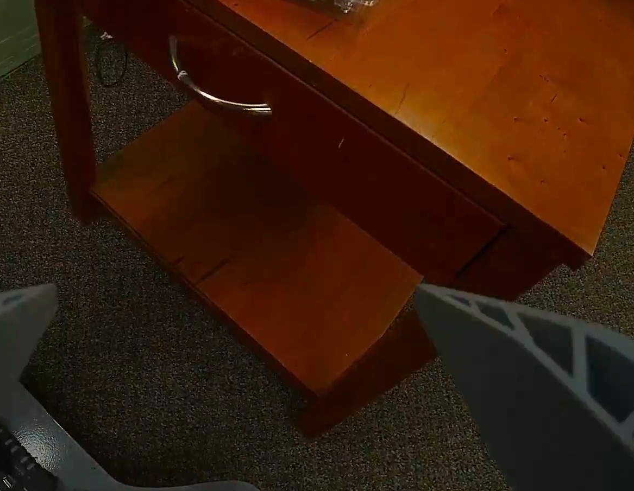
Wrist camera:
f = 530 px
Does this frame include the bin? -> No.
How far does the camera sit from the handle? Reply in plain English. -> From the lens, the handle is about 41.2 cm away.
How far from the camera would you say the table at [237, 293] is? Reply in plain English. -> The distance from the camera to the table at [237, 293] is 78.5 cm.
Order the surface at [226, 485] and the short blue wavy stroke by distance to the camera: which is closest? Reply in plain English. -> The camera can't see the short blue wavy stroke from here.
